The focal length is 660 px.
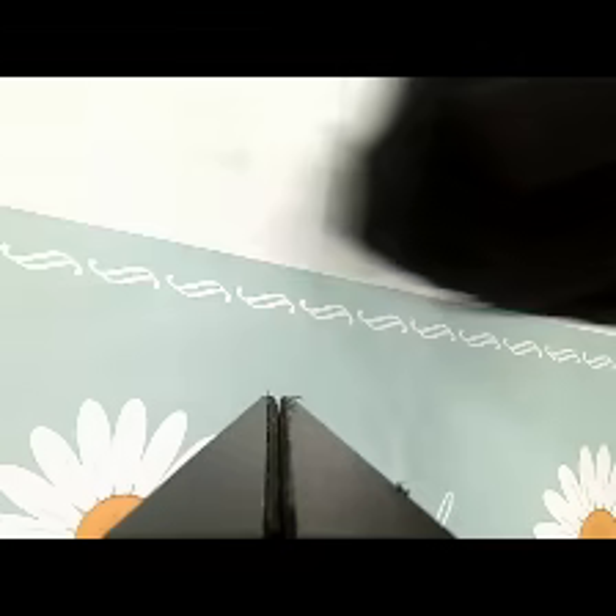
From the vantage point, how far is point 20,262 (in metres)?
0.268

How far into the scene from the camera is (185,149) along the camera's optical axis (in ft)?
0.988

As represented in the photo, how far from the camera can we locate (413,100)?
34.8 centimetres

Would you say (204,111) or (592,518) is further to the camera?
(592,518)

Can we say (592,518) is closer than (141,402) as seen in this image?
No

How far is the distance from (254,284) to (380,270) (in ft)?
0.244

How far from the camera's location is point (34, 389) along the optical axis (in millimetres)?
269

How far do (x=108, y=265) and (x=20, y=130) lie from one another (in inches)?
2.53

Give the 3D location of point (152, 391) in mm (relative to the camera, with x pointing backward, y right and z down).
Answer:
(-292, -59, 32)

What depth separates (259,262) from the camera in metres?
0.318

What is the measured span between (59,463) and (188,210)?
0.123m

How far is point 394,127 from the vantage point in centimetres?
35.3

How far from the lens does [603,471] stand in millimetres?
428

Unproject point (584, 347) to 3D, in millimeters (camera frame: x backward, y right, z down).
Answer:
(-423, 190, 19)

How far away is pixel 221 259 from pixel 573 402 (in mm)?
250

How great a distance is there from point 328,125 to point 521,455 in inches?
8.80

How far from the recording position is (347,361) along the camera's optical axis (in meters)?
0.339

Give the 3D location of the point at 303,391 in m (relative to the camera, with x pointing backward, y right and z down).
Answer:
(-0.327, 0.008, 0.036)

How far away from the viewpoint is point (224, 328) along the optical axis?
308 mm

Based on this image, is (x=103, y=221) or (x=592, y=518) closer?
(x=103, y=221)

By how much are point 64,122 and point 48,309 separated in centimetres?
7.9
